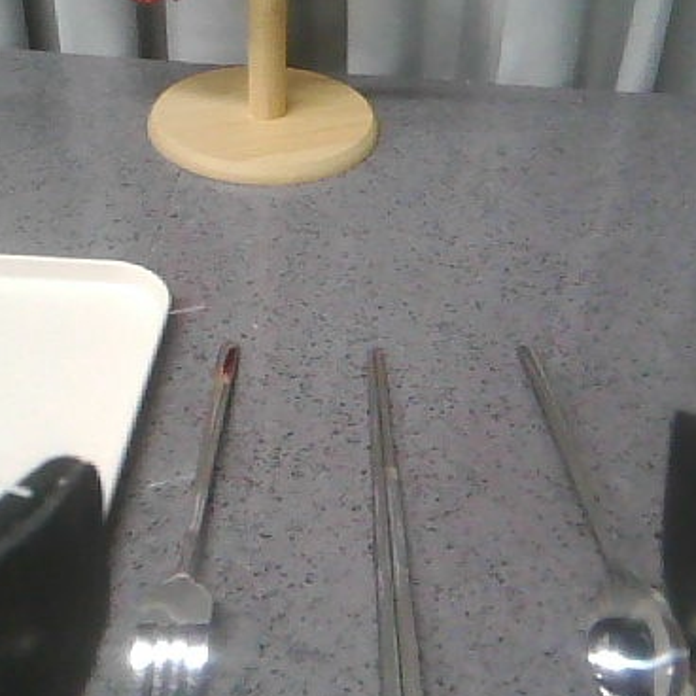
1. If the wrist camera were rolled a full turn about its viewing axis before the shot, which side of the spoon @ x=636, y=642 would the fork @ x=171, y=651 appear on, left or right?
left
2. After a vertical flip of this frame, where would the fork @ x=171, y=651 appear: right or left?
left
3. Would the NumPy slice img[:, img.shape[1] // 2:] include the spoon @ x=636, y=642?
yes
